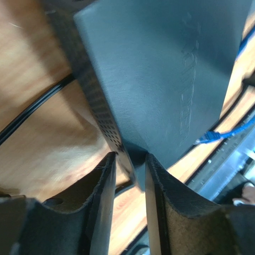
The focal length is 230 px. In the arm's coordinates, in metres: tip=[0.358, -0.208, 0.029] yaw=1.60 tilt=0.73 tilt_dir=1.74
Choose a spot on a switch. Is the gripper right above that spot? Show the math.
Switch: pixel (156, 69)
Spot straight below the gripper: (129, 159)
Error right in the image ≈ 0.008 m
Error up in the image ≈ 0.065 m
Image right, in the arm's axes = (cos(yaw), sin(yaw)) = (cos(1.60), sin(1.60)) = (-0.029, 1.000)
Image up, in the arm's axes = (-sin(yaw), cos(yaw)) = (-1.000, -0.029)
Move = error right · image right + error up · image up = 0.008 · (-0.029, 1.000) + 0.065 · (-1.000, -0.029) = (-0.065, 0.006) m
Goal = tip + move = (0.358, -0.208) + (-0.065, 0.006) = (0.293, -0.202) m
Distance to move = √((-0.065)² + 0.006²) = 0.065 m
Lined up (within 0.02 m)? 0.065 ≥ 0.02, so no
